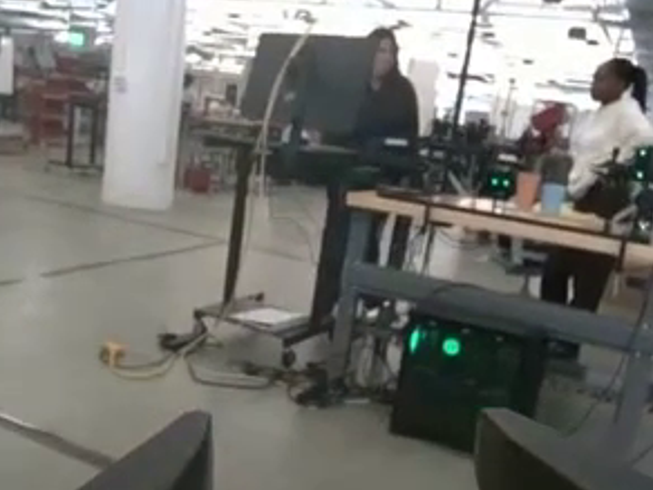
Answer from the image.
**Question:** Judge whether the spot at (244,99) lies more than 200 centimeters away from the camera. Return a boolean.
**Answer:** true

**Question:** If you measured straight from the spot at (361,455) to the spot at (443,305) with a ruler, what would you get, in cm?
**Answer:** 63.5 centimeters

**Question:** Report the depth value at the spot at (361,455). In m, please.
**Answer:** 2.508 meters

